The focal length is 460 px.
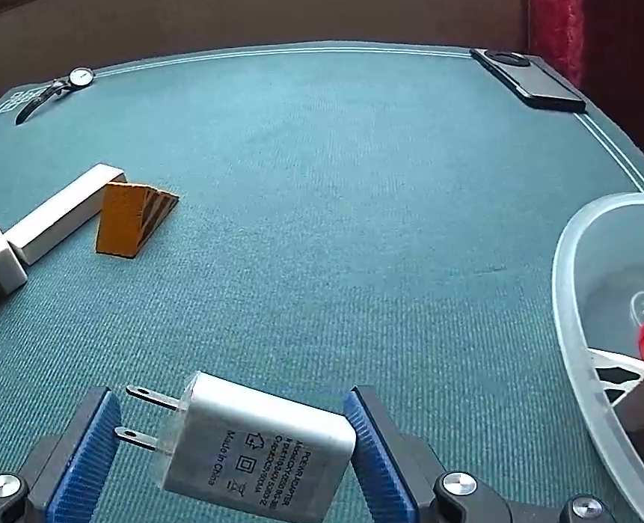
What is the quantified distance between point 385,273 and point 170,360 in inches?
4.48

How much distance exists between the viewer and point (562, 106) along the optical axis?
0.398m

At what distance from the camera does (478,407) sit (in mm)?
177

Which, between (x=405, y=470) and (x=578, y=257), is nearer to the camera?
(x=405, y=470)

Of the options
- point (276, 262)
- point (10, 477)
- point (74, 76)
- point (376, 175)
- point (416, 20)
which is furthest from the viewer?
point (416, 20)

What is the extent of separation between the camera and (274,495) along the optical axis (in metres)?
0.098

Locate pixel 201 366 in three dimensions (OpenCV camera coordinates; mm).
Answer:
(-52, 46, 193)

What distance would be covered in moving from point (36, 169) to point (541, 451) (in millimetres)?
409

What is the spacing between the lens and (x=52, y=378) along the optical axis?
18.4 cm

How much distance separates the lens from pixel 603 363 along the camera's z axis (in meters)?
0.170

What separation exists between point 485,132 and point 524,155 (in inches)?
1.60

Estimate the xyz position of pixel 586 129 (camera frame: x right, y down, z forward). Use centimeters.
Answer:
(25.6, -12.3, 37.3)

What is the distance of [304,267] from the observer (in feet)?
0.780

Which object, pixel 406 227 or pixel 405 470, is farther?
pixel 406 227

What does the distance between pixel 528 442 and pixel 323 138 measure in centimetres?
25.3

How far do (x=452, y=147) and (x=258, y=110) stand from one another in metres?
0.166

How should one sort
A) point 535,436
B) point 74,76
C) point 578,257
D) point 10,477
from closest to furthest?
point 10,477, point 535,436, point 578,257, point 74,76

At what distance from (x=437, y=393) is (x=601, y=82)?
0.474m

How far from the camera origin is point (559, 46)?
488 millimetres

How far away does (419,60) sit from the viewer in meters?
0.482

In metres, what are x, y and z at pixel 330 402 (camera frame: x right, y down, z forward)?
(0.005, 0.056, 0.180)

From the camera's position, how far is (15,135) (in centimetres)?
40.9

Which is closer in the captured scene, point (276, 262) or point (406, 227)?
point (276, 262)
